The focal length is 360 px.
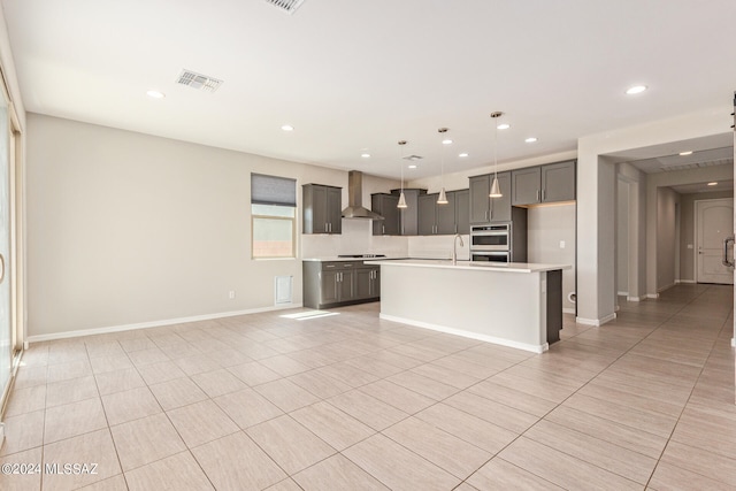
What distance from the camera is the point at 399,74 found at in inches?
133

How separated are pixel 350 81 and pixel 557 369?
3508 millimetres

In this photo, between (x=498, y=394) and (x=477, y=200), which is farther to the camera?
(x=477, y=200)

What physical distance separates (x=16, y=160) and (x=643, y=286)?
429 inches

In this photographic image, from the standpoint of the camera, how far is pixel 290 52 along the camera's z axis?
2.99 metres

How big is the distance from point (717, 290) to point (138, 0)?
1245 cm

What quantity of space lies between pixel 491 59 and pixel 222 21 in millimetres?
2190

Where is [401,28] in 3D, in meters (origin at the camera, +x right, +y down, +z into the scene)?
(0.25, -1.62, 2.66)

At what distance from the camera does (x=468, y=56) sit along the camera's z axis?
10.0 feet

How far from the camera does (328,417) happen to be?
101 inches

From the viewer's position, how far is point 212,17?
2.54 metres

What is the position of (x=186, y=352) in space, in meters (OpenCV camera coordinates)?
(-2.09, 1.23, 4.11)

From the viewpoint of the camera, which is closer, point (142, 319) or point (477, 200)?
point (142, 319)

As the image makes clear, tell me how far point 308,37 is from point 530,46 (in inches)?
70.2

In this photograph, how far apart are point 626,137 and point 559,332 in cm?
288

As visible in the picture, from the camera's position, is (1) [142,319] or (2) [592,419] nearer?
(2) [592,419]

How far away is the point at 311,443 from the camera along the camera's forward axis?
224cm

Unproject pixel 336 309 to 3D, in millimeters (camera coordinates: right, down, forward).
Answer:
(-606, 1235, 6816)

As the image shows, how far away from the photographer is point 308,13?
2.50 m

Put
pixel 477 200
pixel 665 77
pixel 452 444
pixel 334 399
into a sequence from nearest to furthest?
pixel 452 444, pixel 334 399, pixel 665 77, pixel 477 200

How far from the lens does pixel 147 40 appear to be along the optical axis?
283 centimetres

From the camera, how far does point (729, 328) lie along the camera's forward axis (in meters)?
5.02

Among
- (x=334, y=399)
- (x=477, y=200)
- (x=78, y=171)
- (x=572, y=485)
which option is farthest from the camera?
(x=477, y=200)
